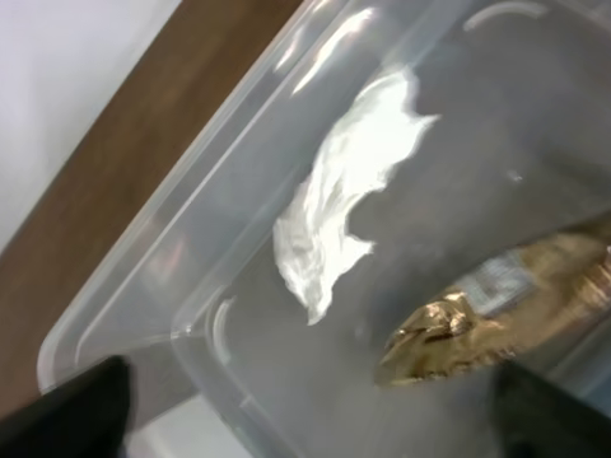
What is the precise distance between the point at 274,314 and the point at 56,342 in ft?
0.39

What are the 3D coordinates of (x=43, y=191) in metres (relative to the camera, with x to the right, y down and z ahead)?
(-0.214, -0.031, 0.337)

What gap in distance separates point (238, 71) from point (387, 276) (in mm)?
174

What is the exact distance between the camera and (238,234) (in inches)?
10.06

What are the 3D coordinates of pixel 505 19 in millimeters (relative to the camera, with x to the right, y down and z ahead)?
(113, -118, 229)

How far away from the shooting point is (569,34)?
0.22 m

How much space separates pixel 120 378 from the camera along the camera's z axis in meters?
0.09

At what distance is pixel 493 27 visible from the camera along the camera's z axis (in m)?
0.23

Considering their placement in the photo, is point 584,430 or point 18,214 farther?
point 18,214

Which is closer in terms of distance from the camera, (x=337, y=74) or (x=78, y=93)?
(x=337, y=74)

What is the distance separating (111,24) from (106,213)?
0.441 feet

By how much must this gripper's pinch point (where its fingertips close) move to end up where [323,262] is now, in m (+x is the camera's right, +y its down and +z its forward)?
(0.009, -0.017, 0.123)

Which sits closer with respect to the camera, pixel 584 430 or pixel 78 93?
pixel 584 430

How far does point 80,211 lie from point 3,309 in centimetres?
11.2

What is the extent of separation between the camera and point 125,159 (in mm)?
313

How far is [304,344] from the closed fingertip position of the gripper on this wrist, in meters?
0.16

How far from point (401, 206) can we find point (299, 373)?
0.12 metres

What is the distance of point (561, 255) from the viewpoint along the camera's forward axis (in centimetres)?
19.4

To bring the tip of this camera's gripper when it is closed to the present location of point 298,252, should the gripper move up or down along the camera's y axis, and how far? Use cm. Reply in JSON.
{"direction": "up", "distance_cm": 2.2}

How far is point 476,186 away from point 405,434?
0.14 meters

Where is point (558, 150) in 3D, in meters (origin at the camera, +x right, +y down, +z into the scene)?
(0.133, -0.041, 0.215)

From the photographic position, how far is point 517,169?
0.22m

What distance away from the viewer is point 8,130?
0.938 feet

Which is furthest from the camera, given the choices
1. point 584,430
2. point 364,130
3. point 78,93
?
point 78,93

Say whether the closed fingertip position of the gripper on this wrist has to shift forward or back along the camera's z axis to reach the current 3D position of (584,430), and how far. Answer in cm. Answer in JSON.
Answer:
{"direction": "back", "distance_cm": 3.2}

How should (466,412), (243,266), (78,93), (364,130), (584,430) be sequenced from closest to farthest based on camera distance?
(584,430), (364,130), (466,412), (243,266), (78,93)

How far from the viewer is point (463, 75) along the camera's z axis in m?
0.23
